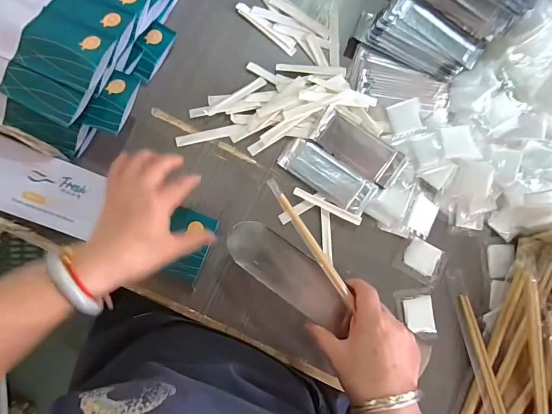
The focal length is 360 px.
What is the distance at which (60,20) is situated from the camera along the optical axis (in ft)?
1.272

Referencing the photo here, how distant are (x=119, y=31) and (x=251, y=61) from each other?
0.523 ft

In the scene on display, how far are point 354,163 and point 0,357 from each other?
0.410m

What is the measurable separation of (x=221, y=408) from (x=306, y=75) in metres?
0.385

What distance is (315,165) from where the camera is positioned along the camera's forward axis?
46.2cm

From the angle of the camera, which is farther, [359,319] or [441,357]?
[441,357]

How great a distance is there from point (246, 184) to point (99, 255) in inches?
7.83

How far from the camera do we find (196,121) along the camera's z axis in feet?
1.490

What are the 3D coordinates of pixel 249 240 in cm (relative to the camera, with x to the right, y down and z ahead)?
(-3.1, 3.8, 41.2)

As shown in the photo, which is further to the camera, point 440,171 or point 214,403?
point 440,171

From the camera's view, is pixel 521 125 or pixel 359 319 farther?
pixel 521 125

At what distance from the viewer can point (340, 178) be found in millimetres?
461

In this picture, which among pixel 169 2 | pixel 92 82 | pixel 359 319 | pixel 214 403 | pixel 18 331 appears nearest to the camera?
pixel 214 403

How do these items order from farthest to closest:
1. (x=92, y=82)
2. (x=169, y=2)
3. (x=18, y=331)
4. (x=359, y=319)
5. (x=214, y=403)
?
(x=169, y=2) > (x=92, y=82) > (x=359, y=319) > (x=18, y=331) > (x=214, y=403)

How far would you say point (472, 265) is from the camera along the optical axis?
0.472 metres

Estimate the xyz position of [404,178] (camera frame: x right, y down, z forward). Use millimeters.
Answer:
(161, -36, 462)

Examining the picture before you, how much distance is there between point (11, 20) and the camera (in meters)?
0.386

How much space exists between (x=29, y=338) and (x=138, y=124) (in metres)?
0.261

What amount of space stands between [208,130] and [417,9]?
1.009ft

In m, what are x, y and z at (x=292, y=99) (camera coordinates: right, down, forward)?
(0.021, -0.136, 0.456)

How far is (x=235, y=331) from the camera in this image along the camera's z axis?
17.11 inches

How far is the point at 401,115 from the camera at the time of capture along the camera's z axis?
1.530 ft

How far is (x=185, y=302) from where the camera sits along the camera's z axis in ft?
1.413
